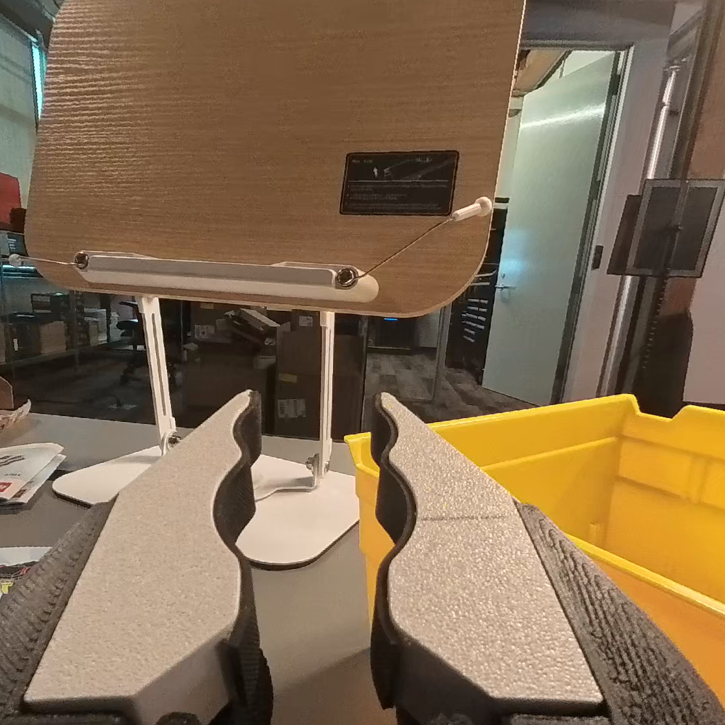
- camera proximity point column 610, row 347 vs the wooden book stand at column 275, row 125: The wooden book stand at column 275, row 125
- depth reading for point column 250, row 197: 36.7 cm
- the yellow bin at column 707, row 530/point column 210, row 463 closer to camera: Point column 210, row 463
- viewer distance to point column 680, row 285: 260.1 cm
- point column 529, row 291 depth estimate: 454.9 cm
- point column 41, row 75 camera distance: 513.4 cm
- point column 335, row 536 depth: 33.2 cm
